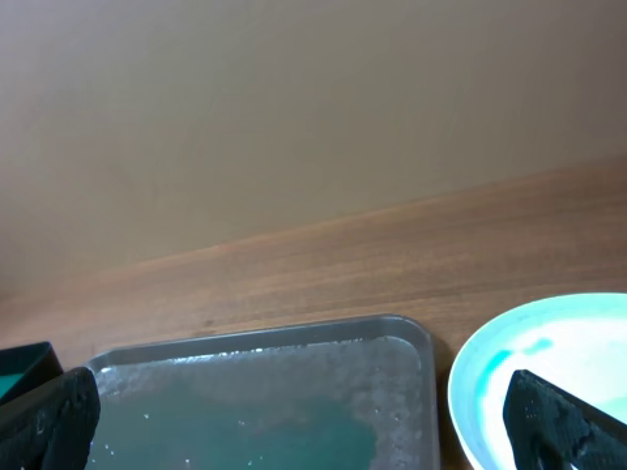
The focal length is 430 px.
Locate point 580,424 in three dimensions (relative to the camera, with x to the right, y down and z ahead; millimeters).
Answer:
(45, 32, 72)

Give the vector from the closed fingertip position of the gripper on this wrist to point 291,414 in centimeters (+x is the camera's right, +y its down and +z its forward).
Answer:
(-1.4, 10.7, 23.9)

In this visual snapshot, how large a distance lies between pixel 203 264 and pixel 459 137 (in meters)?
0.418

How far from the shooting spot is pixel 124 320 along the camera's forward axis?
58.4cm

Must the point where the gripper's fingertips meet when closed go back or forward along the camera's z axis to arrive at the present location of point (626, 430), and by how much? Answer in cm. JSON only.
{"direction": "back", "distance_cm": 2.7}

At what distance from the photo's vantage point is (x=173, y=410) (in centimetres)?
38.3

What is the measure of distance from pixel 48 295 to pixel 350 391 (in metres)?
0.686

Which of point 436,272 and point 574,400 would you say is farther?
point 436,272

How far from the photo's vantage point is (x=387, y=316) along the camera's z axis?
0.379 m

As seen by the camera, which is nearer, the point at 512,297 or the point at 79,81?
the point at 512,297

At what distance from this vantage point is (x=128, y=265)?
0.773 metres

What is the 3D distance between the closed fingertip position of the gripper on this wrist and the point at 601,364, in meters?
0.276

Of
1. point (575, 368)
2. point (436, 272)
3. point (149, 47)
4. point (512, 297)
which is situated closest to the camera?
point (575, 368)

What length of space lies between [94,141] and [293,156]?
323mm

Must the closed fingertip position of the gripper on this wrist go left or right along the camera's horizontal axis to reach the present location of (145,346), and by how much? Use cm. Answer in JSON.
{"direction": "left", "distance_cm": 18.7}

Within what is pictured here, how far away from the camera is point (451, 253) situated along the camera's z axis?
1.528 ft

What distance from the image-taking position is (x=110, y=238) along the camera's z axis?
751 millimetres

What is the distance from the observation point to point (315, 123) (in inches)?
22.92

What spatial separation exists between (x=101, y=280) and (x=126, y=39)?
418 millimetres

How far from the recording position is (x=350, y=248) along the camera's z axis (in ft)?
1.800

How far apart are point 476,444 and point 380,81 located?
1.413 feet

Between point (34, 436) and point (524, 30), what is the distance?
0.572m

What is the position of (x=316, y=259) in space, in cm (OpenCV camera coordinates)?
(0.4, 3.2, 55.8)

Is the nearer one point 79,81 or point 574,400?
point 574,400

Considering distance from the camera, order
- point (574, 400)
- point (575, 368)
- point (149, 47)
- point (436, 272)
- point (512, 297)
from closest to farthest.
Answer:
point (574, 400)
point (575, 368)
point (512, 297)
point (436, 272)
point (149, 47)

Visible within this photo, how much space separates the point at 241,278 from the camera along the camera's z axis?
22.84 inches

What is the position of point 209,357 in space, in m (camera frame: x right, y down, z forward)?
(-0.108, 0.127, 0.438)
